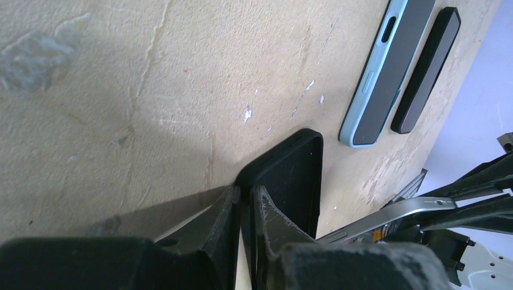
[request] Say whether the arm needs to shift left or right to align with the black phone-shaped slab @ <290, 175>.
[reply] Right
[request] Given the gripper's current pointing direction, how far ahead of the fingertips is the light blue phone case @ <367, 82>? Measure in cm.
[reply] 9.7 cm
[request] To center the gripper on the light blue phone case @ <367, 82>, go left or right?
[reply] Right
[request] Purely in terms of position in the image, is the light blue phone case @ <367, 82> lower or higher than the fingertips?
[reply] Higher
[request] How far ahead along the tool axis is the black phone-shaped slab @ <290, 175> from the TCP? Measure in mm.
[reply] 25 mm
